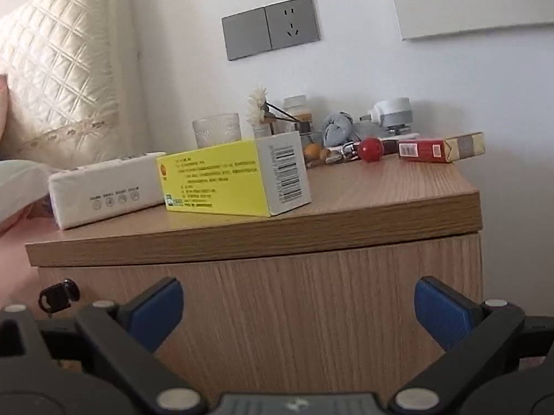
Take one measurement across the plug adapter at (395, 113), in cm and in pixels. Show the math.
True span ≈ 6.5 cm
Edge pixels: (371, 118), (412, 111)
Span in the image = √((412 − 371)² + (118 − 111)²) = 42 px
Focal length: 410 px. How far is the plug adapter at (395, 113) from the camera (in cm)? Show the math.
Distance = focal length × true span / span in the image = 410 × 6.5 / 42 = 63.5 cm
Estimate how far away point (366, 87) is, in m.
0.676
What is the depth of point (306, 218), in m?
0.254
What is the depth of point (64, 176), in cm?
36.3
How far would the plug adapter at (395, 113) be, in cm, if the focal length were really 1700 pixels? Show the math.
Distance = focal length × true span / span in the image = 1700 × 6.5 / 42 = 263.1 cm
